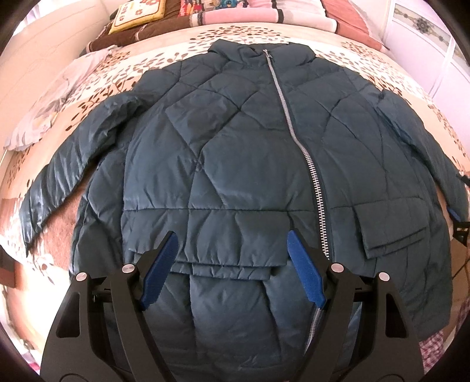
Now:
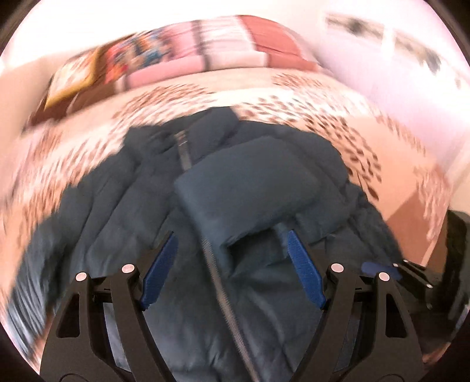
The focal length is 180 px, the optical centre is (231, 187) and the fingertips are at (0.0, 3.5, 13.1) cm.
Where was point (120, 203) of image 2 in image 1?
[206, 82]
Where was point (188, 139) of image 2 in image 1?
[272, 55]
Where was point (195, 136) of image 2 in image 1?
[278, 55]
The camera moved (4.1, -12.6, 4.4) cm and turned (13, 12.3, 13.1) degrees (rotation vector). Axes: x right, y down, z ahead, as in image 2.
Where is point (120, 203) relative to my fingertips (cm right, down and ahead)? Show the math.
Match in image 1: (206, 82)
Lens distortion: too large to triangulate
Depth by eye ~ 24.2 cm
Right of the camera ~ -17.5 cm
Down from the camera ~ 2.5 cm
Offset = (right, down, depth) - fingertips = (-17.5, 2.5, 24.2) - (0.0, 3.5, 13.1) = (-17.5, -1.0, 11.1) cm
Is that point where the fingertips would close? no
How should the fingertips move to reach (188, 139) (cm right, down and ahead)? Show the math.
Match in image 1: (272, 55)
Lens distortion: too large to triangulate
Depth by eye ~ 33.3 cm
Right of the camera ~ -8.4 cm
Down from the camera ~ -9.3 cm
Offset = (right, down, depth) - fingertips = (-8.4, -9.3, 33.3) - (0.0, 3.5, 13.1) = (-8.4, -12.8, 20.2) cm
Is that point where the fingertips would close? no
